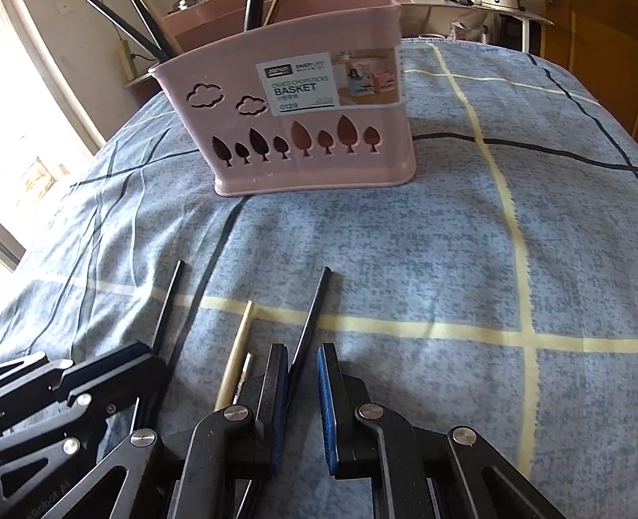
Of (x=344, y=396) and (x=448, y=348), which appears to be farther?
(x=448, y=348)

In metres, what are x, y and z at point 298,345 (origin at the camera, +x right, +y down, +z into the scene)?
(-0.009, 0.038, 0.130)

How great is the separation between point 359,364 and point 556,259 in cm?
11.7

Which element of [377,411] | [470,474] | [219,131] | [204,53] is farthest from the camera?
[219,131]

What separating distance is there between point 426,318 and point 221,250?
12.2 centimetres

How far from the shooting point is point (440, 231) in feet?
0.495

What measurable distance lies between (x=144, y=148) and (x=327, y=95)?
28.6 centimetres

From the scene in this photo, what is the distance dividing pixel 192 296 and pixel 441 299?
0.131 meters

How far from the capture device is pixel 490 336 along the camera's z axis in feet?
0.369

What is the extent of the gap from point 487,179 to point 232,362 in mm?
181

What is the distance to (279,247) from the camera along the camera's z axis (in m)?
0.168

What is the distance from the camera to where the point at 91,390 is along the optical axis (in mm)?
96

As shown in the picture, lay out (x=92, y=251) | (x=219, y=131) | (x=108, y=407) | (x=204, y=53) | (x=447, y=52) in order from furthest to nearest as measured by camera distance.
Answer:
(x=447, y=52) → (x=92, y=251) → (x=219, y=131) → (x=204, y=53) → (x=108, y=407)

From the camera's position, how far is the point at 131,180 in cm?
27.2

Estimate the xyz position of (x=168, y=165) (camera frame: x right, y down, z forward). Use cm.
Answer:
(-14.6, -9.5, 26.2)

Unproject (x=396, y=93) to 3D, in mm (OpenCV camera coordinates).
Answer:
(42, -88, 139)

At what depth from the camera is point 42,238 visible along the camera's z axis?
279 millimetres

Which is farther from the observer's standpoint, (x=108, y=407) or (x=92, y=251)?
(x=92, y=251)

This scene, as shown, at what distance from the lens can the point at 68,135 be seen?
0.992m

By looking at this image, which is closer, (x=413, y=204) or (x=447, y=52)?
(x=413, y=204)

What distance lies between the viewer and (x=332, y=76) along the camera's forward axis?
0.135 metres

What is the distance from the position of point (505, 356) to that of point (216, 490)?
0.381 feet

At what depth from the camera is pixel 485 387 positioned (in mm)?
100
